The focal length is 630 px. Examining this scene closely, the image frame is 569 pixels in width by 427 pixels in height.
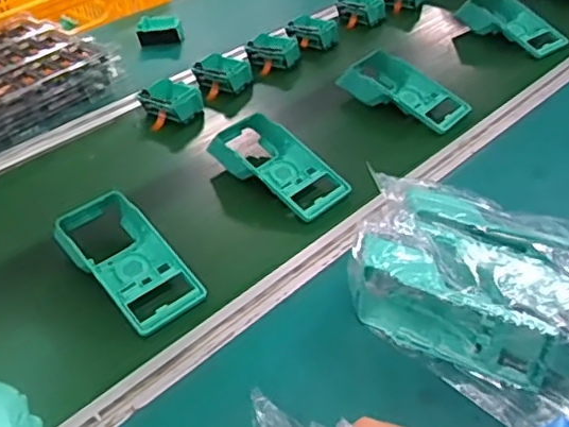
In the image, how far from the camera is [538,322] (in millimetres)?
499

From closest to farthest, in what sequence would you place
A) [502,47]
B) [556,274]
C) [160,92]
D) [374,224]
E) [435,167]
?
1. [556,274]
2. [374,224]
3. [435,167]
4. [160,92]
5. [502,47]

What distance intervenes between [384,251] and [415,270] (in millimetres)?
35

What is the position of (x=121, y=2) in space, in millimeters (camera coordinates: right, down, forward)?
(-341, -441, 1315)

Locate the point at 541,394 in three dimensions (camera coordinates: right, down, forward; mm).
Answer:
(223, 157, 544)

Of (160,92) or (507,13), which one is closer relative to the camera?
(160,92)

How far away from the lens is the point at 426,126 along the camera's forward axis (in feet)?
2.987

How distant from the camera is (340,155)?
0.993 meters

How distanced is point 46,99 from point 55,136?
5.6 cm

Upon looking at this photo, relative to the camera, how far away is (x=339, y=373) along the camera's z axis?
0.563m

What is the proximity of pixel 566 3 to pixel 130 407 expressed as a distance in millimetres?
1140

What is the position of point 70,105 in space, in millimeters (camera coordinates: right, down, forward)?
(-317, -160, 932)

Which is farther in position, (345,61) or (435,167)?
(345,61)

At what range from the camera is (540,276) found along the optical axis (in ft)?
1.747

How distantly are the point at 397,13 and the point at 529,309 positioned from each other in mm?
861

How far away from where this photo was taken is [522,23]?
1107mm

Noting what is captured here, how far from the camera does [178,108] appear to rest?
901 millimetres

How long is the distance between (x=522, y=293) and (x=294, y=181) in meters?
0.332

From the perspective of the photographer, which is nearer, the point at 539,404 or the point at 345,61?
the point at 539,404

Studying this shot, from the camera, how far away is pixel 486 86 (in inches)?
43.65

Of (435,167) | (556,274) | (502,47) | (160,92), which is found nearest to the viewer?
(556,274)

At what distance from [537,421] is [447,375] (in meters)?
0.081

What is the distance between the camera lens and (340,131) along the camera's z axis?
0.988 m
